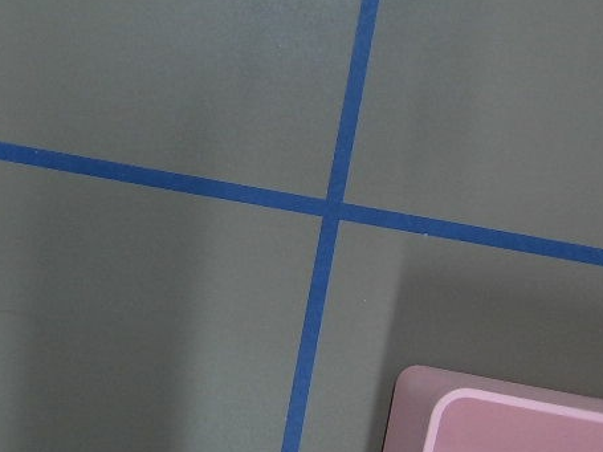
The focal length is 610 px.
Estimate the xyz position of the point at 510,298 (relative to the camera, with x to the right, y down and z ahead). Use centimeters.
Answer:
(12.3, 4.3, 36.2)

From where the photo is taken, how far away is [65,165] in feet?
1.14

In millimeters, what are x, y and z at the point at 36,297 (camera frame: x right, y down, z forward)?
(-151, 41, 344)

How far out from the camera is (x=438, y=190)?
1.185ft

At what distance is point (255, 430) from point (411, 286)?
123mm

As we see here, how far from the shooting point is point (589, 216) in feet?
1.20

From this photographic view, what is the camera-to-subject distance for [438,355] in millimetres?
358

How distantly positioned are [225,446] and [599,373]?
0.733 ft

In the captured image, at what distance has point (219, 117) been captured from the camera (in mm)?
354

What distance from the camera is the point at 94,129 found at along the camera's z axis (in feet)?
1.15

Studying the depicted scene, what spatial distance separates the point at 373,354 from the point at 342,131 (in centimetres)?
13.1

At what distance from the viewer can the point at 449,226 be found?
361 mm

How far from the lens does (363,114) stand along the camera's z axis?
0.36 meters

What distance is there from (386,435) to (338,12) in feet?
0.80

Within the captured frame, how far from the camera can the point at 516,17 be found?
14.47 inches

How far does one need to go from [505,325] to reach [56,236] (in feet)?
0.87

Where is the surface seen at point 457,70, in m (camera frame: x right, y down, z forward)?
(0.091, -0.091, 0.364)

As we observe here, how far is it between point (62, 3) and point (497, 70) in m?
0.25
